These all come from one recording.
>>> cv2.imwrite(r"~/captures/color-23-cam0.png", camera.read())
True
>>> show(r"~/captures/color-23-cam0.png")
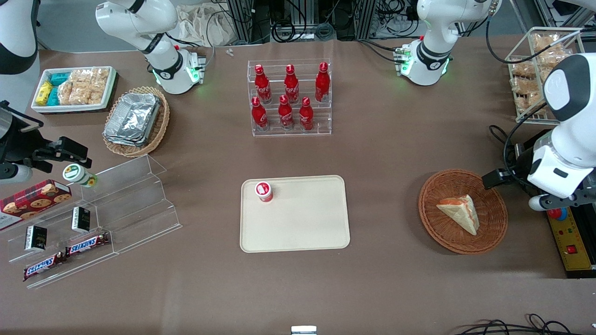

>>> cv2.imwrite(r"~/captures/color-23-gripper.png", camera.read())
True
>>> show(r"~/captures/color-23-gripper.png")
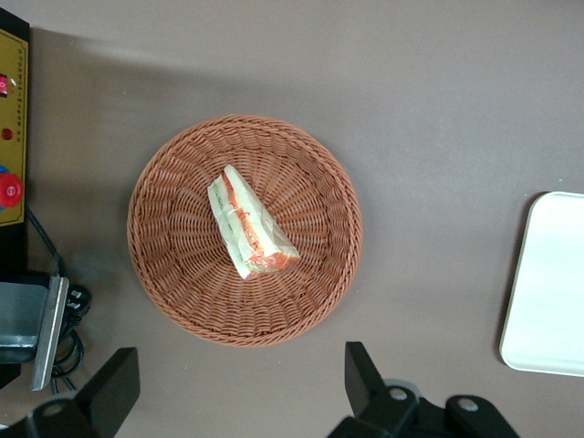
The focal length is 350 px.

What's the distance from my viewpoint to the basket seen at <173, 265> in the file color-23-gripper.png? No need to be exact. Looks like 0.49 metres.
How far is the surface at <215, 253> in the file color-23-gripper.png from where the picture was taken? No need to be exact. Roughly 0.49 metres from the viewpoint.
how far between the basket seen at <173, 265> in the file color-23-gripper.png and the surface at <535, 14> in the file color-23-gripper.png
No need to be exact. Roughly 0.58 metres in a straight line.
